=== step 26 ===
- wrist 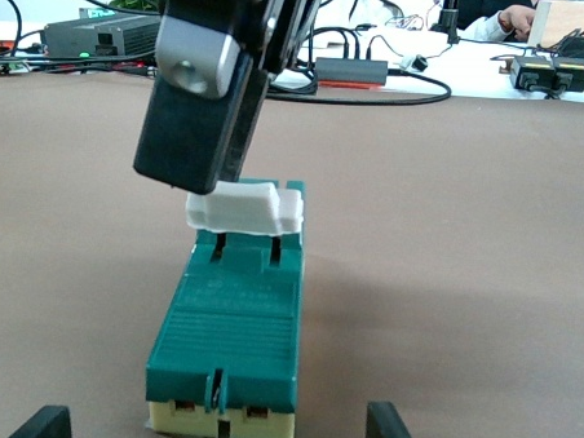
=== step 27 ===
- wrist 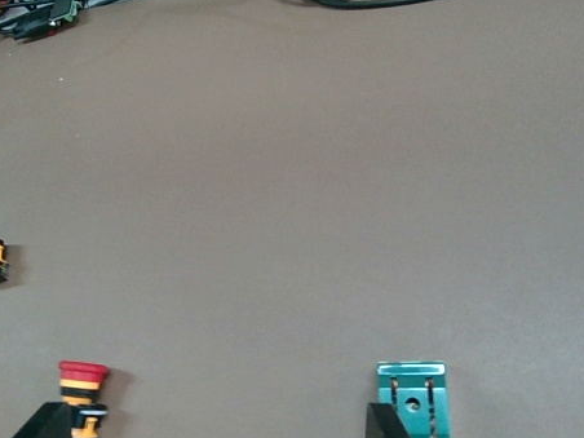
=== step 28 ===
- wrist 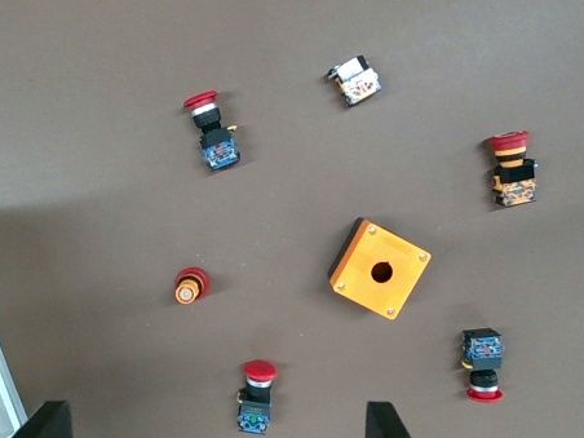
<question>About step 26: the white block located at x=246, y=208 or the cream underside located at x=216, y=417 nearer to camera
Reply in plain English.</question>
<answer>The nearer one is the cream underside.</answer>
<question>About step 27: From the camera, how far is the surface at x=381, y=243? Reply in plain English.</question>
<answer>I'd estimate 39.5 centimetres.</answer>
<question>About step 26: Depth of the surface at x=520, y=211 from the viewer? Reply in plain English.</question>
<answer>Roughly 31.9 centimetres.</answer>
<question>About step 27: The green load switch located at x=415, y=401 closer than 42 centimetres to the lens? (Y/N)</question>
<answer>Y</answer>
